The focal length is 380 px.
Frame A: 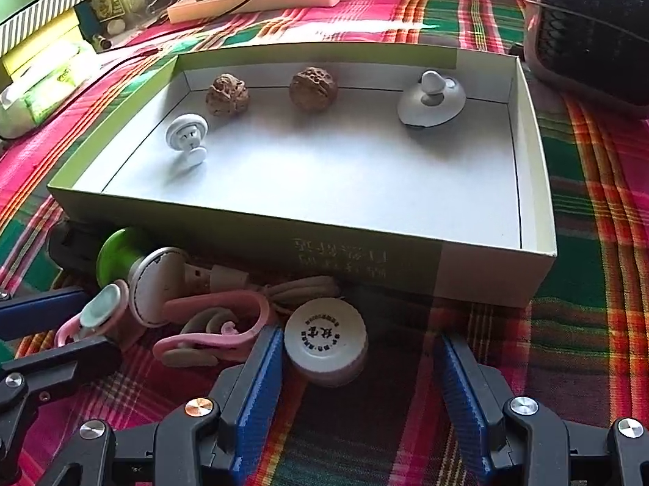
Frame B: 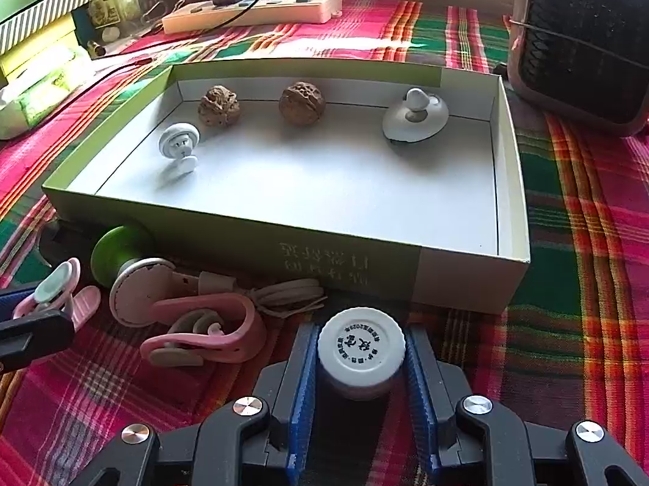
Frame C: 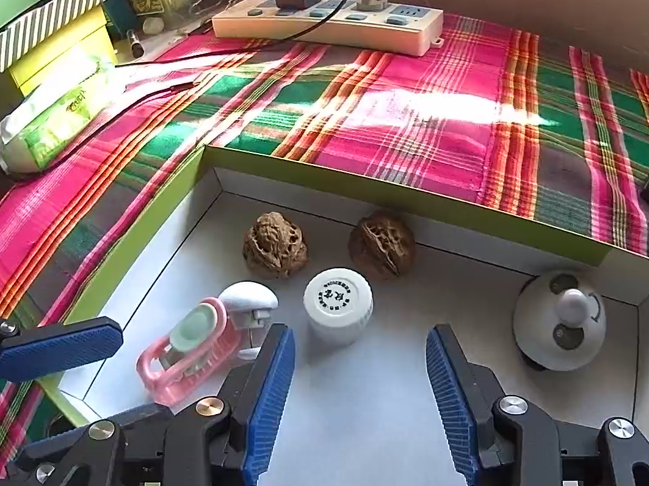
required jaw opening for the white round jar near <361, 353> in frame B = 2.6 centimeters
